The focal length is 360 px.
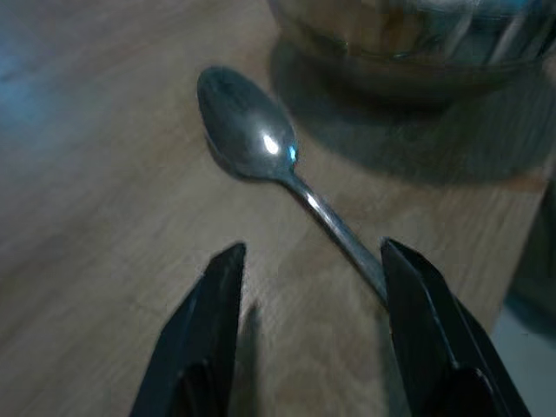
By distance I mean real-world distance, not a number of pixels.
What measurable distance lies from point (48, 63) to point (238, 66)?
0.336 ft

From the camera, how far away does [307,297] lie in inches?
4.83

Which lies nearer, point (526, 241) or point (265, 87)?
point (526, 241)

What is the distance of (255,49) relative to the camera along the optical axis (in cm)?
20.0

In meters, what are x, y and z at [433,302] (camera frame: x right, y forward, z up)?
(0.032, 0.075, -0.020)

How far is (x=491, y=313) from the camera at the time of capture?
122 millimetres

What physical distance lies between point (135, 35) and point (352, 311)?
0.639 feet

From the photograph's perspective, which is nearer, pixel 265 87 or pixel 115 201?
pixel 115 201

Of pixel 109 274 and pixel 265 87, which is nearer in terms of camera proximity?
pixel 109 274

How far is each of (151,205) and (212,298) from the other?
2.88 inches

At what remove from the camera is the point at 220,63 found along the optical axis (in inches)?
7.55

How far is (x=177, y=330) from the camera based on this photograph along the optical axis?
2.82 inches

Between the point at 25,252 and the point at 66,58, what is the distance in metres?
0.121

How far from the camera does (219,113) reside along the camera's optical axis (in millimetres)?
161

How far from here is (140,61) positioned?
193mm

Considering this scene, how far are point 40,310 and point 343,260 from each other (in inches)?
4.11

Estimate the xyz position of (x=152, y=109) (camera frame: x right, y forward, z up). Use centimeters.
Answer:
(-6.3, 17.0, 4.7)

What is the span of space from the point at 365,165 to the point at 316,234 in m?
0.043

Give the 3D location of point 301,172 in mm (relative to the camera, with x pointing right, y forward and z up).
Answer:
(8, 153, 15)

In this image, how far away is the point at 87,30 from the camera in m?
0.207

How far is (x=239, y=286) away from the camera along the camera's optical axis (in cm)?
9.2
